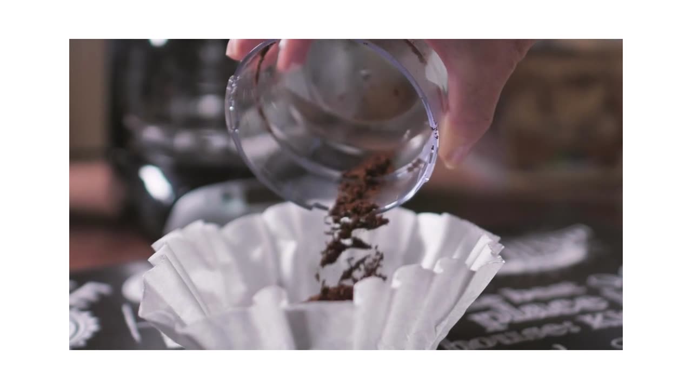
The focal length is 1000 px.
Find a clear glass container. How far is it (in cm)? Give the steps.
Location: (338, 116)
Endpoints: (227, 125), (444, 108)
Size in pixels = √((444 - 227)² + (125 - 108)²) = 218 px
Actual size ≈ 9.6 cm
Depth = focal length · actual size / size in pixels = 1000 · 9.6 / 218 = 44.0 cm
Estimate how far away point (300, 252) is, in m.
0.479
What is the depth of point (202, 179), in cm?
65.5
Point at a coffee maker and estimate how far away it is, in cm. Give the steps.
Location: (177, 133)
Endpoints: (150, 39), (200, 218)
Size in pixels = √((200 - 150)² + (218 - 39)²) = 186 px
Actual size ≈ 12.3 cm
Depth = focal length · actual size / size in pixels = 1000 · 12.3 / 186 = 66.1 cm
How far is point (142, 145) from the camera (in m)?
0.667
